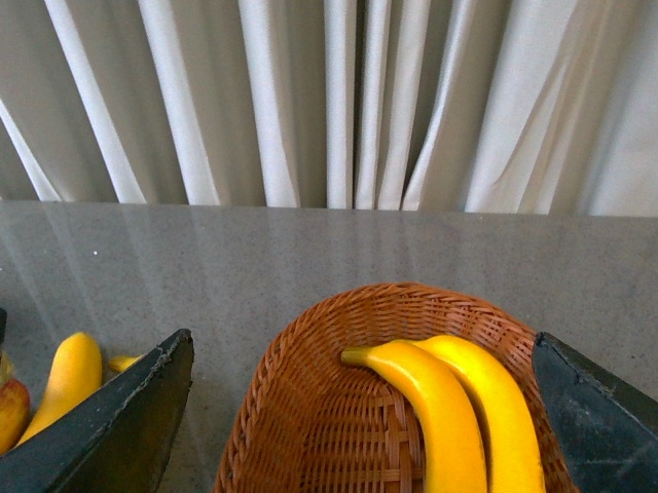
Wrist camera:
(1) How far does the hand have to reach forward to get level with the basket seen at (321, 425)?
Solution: 5.4 in.
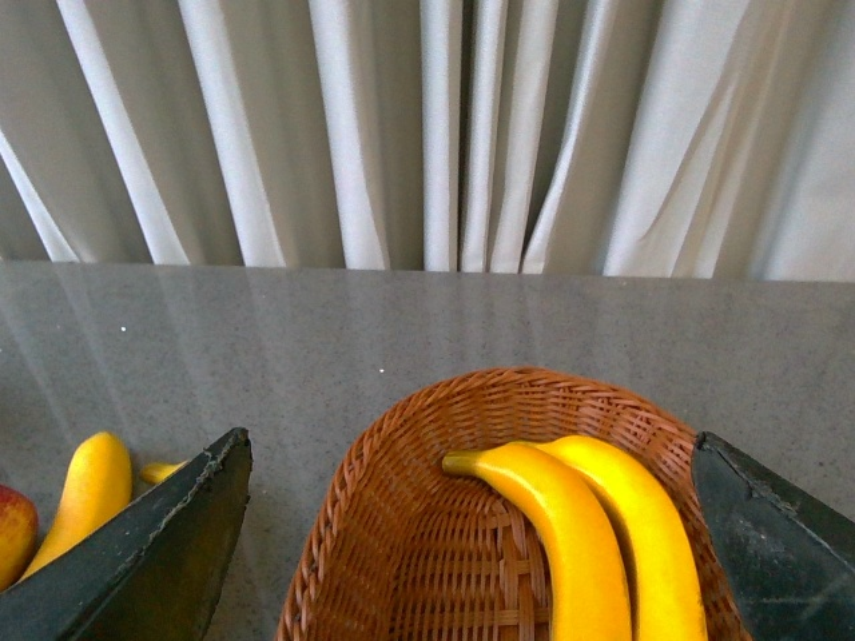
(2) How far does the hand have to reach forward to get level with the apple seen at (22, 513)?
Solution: 5.4 in.
